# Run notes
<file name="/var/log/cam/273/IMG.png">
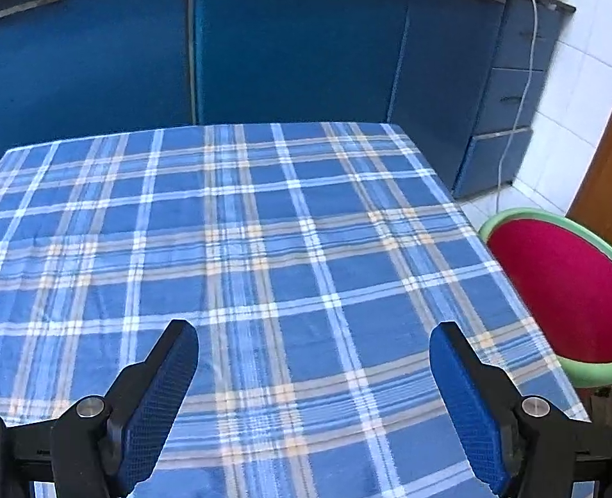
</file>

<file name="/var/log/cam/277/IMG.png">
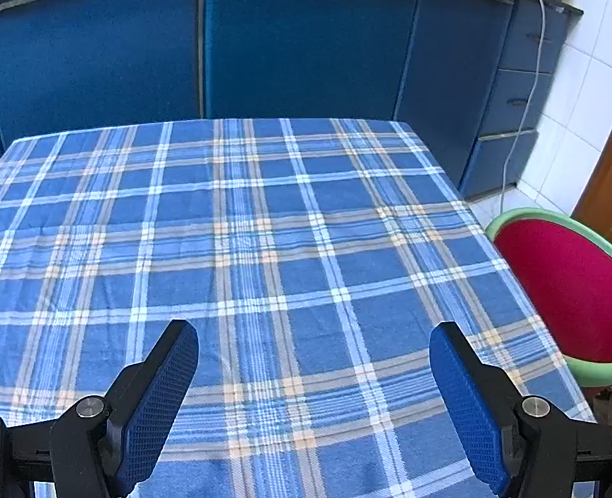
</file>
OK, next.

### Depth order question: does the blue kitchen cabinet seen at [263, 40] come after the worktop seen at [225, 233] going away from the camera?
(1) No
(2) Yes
(2)

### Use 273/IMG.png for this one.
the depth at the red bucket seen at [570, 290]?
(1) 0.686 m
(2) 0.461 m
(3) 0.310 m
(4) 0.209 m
(2)

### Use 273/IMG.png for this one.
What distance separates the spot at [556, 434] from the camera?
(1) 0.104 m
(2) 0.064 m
(2)

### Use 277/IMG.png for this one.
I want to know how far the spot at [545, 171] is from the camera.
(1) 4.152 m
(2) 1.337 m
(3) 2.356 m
(2)

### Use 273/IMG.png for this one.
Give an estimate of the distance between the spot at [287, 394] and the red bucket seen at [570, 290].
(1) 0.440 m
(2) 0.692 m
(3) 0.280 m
(1)

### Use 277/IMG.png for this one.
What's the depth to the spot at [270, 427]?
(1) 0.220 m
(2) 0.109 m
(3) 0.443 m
(1)

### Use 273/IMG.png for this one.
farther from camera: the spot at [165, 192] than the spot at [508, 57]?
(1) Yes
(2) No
(2)

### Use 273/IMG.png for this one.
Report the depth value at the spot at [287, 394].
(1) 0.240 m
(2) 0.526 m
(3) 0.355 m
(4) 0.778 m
(1)

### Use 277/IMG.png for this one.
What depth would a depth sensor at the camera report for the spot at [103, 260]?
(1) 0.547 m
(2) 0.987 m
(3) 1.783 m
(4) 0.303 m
(4)

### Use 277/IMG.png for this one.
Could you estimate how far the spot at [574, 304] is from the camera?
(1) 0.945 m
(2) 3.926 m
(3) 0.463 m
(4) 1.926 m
(3)

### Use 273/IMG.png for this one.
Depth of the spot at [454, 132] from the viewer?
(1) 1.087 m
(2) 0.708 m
(1)

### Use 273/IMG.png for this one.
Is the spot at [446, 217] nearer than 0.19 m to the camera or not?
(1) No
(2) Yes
(1)

